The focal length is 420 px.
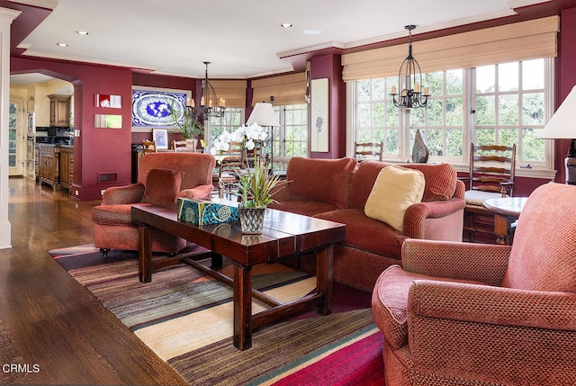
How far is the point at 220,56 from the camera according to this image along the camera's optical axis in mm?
6797

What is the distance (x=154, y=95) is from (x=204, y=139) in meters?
1.33

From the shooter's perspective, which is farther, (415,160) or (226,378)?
(415,160)

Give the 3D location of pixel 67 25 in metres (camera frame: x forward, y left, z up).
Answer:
(5.06, 2.64, 2.00)

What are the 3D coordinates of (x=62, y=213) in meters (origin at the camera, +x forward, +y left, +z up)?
(6.09, 3.24, -0.30)

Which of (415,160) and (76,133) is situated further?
(76,133)

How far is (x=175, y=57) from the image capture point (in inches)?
271

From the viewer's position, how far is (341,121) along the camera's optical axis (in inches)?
250

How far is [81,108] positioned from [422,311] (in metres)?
7.46

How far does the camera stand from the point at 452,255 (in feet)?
6.41

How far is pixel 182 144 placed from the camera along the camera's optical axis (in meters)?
8.23

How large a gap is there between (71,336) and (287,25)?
399 centimetres

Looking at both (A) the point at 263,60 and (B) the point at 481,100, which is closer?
(B) the point at 481,100

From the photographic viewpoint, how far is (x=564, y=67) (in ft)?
13.1

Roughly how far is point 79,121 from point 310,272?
5970 millimetres

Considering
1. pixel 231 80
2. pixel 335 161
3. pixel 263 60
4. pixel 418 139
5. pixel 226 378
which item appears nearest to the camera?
pixel 226 378

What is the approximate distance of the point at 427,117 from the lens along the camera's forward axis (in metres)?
5.52

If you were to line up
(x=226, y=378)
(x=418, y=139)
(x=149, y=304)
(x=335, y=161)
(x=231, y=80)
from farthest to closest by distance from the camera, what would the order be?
(x=231, y=80)
(x=418, y=139)
(x=335, y=161)
(x=149, y=304)
(x=226, y=378)

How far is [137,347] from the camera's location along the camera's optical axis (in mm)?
2133

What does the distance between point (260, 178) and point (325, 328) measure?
0.91 m

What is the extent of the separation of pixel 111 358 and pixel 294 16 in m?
3.84

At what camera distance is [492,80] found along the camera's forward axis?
4.84 m

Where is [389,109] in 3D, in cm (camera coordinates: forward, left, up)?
(597, -143, 118)
